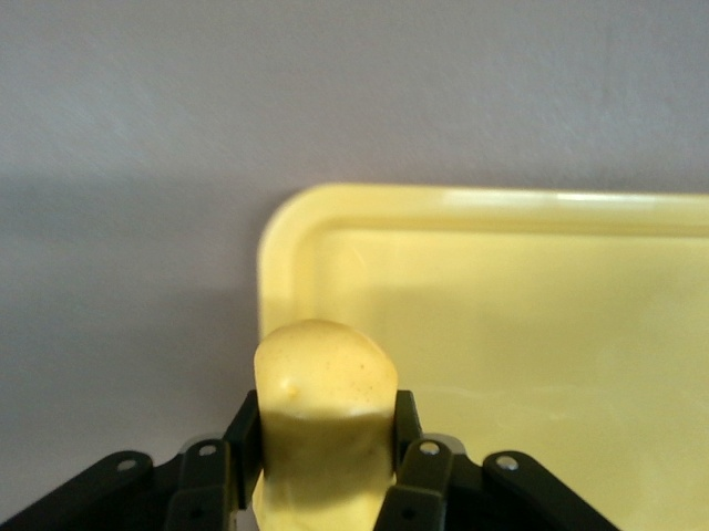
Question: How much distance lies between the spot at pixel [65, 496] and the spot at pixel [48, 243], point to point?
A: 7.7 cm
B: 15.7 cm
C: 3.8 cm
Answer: B: 15.7 cm

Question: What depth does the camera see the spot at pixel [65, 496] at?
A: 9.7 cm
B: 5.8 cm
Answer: A: 9.7 cm

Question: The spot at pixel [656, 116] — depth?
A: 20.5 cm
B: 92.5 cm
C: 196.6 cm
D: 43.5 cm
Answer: A: 20.5 cm

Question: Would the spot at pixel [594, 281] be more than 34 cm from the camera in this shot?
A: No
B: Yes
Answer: A: No

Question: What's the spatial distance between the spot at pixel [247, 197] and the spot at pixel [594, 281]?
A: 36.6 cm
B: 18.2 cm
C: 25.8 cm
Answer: B: 18.2 cm

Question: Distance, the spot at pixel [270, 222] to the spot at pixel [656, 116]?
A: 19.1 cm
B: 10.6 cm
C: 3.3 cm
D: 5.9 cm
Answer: A: 19.1 cm

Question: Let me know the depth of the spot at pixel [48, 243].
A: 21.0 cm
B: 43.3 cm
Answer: A: 21.0 cm

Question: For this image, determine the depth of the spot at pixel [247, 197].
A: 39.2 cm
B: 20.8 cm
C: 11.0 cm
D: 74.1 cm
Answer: B: 20.8 cm

